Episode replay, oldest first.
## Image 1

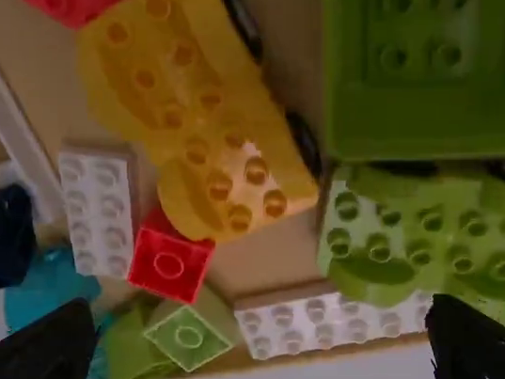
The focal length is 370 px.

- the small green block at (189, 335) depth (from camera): 0.178 m
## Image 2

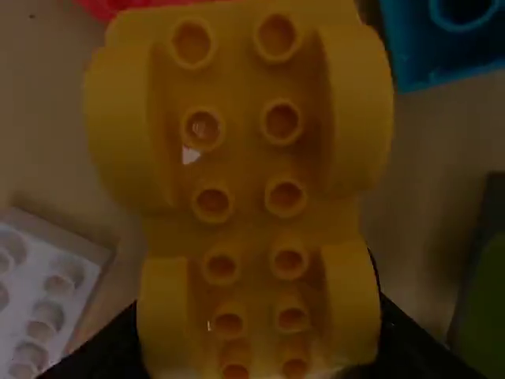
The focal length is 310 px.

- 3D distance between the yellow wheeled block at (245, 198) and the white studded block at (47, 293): 0.069 m
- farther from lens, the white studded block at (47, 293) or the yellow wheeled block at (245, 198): the white studded block
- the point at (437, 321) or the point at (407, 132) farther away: the point at (437, 321)
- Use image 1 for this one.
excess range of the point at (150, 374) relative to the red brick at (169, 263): 0.036 m
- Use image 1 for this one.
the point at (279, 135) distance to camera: 0.130 m
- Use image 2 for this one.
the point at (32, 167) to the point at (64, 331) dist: 0.050 m
